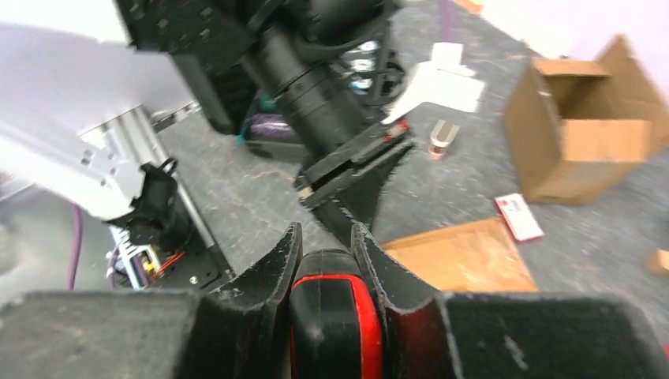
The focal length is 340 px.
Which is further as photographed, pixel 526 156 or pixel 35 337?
pixel 526 156

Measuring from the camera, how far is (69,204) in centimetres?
57.7

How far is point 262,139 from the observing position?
0.549 meters

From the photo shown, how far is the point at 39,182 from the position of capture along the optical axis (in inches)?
13.11

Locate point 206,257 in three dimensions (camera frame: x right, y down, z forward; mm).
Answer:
(-187, 99, 504)

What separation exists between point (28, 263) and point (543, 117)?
0.788 m

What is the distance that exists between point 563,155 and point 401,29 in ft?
1.523

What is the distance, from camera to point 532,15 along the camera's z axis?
670mm

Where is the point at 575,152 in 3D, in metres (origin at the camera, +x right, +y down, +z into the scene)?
(0.294, -0.046, 0.410)

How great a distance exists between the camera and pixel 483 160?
22.01 inches

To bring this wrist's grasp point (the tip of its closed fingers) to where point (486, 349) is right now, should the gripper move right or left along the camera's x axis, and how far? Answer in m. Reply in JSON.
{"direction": "right", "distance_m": 0.016}

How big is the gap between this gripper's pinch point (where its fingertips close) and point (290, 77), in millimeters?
134

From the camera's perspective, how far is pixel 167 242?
47.5 centimetres

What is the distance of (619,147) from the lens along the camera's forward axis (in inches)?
15.86

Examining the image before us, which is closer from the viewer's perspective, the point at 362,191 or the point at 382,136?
the point at 382,136

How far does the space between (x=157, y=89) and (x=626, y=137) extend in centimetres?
76.9

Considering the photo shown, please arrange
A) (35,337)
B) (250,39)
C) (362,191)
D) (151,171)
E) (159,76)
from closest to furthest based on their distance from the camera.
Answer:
(35,337) < (250,39) < (362,191) < (151,171) < (159,76)

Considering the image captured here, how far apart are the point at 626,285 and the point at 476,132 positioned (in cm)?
30.1

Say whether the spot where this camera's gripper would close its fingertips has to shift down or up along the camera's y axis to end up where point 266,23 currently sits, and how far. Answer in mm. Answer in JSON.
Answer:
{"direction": "up", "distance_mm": 128}

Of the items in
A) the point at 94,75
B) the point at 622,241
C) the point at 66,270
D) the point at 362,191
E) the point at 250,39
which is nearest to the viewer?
the point at 250,39

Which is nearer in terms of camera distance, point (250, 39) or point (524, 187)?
point (250, 39)

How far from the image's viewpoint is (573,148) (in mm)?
410

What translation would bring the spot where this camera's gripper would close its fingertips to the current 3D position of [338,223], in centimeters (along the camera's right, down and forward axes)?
(0.6, 1.0, 12.5)

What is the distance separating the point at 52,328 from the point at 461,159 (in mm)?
588

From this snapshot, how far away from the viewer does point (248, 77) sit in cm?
56.6

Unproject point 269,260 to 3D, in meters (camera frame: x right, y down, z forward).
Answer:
(-0.019, 0.020, 0.100)

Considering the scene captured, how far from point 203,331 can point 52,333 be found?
14mm
